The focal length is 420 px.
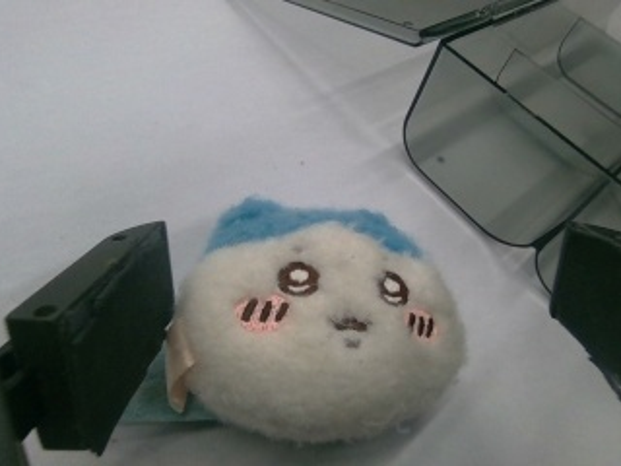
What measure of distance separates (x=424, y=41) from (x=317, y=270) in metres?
0.085

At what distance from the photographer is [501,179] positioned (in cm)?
15.9

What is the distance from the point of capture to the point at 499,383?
116mm

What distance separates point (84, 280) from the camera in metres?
0.064

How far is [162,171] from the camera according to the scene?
5.21 inches

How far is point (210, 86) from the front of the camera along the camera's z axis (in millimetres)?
157

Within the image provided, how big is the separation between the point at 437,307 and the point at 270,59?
0.127 metres

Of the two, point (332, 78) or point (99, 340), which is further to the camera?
point (332, 78)

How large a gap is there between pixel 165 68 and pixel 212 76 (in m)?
0.017

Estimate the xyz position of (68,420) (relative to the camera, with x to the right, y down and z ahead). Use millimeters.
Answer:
(-34, 26, 60)

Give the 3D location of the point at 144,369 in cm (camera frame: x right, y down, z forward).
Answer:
(-3.0, 2.5, 7.7)

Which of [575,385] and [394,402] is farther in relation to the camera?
[575,385]

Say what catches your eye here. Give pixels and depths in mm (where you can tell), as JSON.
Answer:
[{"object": "clear compartment box", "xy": [528, 146]}, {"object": "plush toy", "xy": [319, 336], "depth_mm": 80}, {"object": "white table", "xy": [53, 117], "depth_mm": 135}]

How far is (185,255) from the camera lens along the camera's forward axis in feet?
0.389

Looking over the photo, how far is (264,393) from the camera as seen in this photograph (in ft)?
0.253

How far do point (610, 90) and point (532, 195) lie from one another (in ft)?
0.354

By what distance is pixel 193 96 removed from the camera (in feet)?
0.502

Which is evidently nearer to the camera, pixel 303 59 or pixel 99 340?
pixel 99 340
